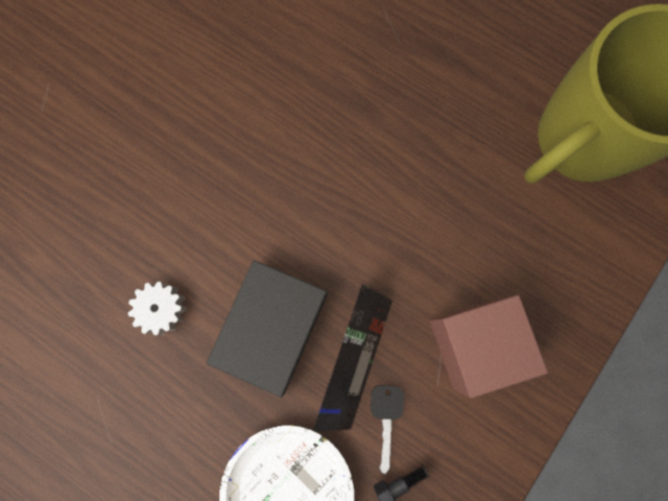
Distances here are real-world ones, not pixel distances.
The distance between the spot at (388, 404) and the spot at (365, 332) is 53 mm.
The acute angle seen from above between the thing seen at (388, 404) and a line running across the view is 86 deg.
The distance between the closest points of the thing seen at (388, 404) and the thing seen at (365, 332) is 5 mm.
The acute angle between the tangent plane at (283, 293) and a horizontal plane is 0 deg.
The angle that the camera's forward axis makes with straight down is 9 deg.
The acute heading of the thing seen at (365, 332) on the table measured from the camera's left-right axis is 71 deg.
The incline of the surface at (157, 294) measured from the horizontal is 1 deg.
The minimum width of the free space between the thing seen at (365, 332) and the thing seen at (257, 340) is 20 mm.
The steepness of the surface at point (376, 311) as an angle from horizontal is 63 deg.
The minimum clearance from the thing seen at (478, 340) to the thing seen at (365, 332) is 28 mm.
